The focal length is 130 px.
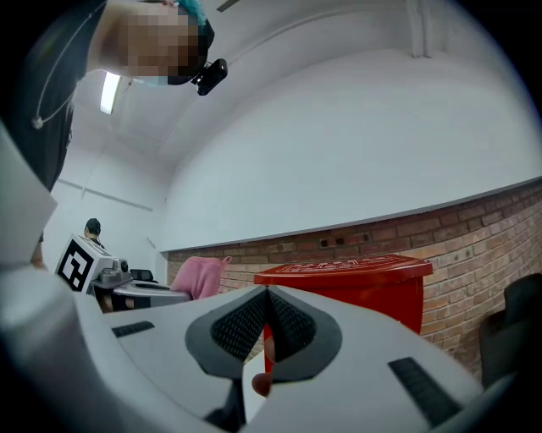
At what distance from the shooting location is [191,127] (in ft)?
5.119

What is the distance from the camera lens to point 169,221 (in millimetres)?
1517

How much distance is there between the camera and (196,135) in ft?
5.524

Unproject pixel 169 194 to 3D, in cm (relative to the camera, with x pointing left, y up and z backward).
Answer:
(170.3, 39.5, -180.5)

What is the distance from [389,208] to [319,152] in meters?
0.397

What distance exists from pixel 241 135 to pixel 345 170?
2.938 ft

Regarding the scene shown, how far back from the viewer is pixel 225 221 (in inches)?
32.14

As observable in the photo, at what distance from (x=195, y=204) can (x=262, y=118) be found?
0.970 metres

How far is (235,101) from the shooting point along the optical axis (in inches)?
51.95

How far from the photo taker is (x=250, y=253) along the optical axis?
2.712 ft

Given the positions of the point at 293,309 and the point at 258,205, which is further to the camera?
the point at 258,205

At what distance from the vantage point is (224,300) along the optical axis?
3.14 inches

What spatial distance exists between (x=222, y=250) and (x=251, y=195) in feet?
1.789

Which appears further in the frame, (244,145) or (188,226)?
(188,226)

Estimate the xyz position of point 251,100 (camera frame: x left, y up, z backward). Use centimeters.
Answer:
(20.9, 127.6, -109.3)

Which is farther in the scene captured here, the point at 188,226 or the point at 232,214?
the point at 188,226

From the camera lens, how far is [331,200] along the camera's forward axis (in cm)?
49.5
